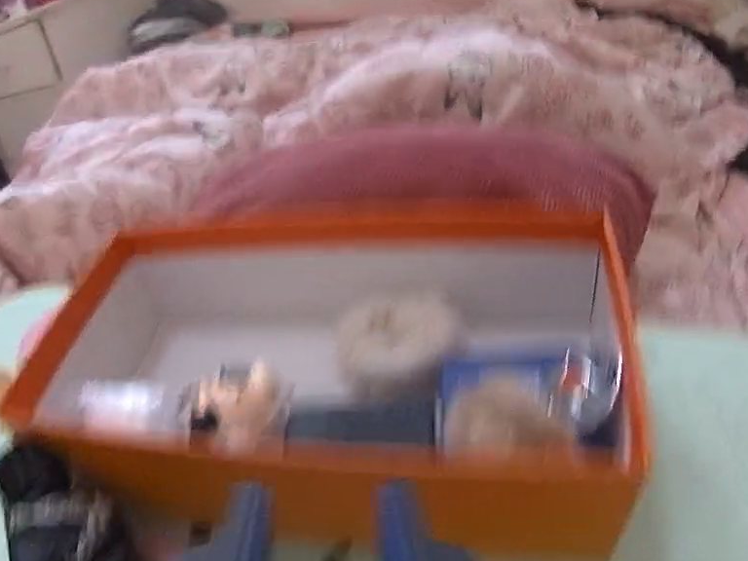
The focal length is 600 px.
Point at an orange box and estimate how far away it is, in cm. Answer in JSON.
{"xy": [360, 500], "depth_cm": 18.8}
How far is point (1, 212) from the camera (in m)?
0.586
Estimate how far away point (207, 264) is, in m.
0.298
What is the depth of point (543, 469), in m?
0.158
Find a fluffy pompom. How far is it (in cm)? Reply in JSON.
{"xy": [396, 334], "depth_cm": 26.2}
